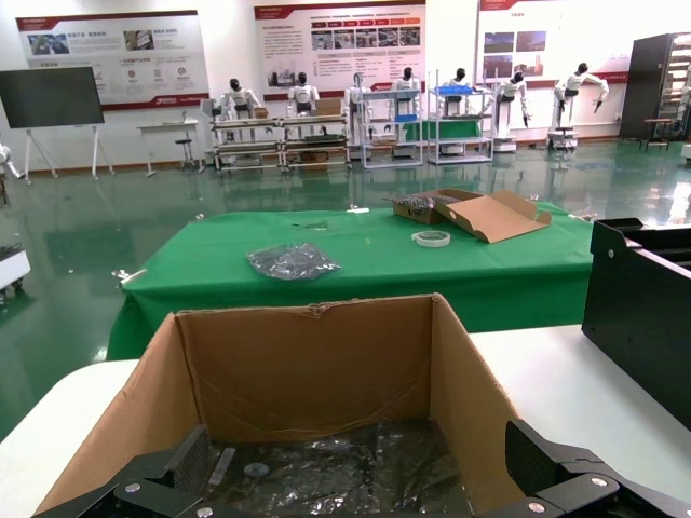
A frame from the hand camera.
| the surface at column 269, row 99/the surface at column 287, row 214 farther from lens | the surface at column 269, row 99 |
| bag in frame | YES |
